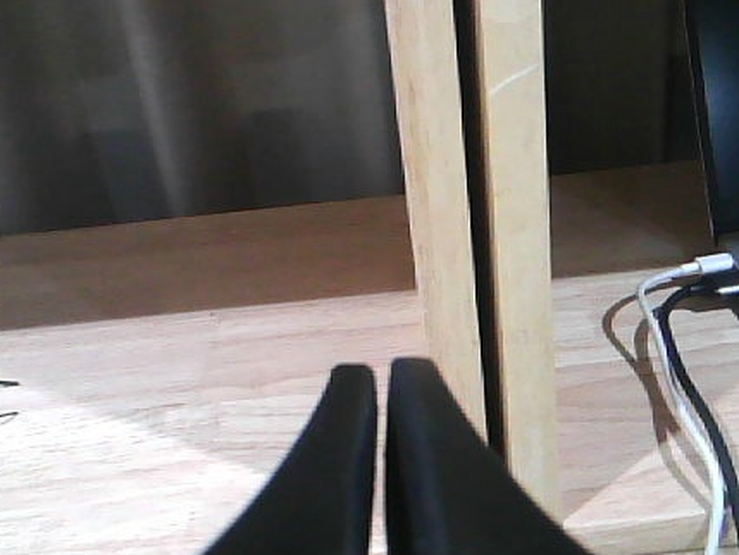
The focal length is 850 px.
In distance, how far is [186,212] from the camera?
26.21 inches

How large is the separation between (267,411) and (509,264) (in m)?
0.169

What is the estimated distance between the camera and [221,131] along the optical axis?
0.642m

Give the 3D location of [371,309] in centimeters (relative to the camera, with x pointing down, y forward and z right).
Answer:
(1.7, 45.9, 0.1)

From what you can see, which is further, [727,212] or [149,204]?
[149,204]

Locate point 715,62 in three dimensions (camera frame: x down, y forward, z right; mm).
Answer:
(-113, 442, 182)

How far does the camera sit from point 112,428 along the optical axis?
15.64 inches

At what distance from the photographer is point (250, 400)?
0.402 m

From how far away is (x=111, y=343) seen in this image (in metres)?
0.459

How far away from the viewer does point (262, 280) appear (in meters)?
0.499

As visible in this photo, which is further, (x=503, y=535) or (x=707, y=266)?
(x=707, y=266)

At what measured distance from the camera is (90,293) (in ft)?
1.677

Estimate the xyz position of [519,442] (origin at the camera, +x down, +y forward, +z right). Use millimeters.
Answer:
(56, 300, 52)

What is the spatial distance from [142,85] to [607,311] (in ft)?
1.232

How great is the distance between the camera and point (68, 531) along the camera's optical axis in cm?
34.6

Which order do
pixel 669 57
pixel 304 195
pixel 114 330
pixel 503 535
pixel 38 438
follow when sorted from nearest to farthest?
pixel 503 535 → pixel 38 438 → pixel 114 330 → pixel 669 57 → pixel 304 195

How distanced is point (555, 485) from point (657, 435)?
2.54 inches

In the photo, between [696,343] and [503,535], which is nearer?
[503,535]

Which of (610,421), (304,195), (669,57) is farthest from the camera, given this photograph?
(304,195)

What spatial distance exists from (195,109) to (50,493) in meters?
0.343

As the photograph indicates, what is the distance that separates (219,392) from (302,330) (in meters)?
0.058

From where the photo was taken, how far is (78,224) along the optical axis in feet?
2.192

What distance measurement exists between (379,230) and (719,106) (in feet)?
0.696
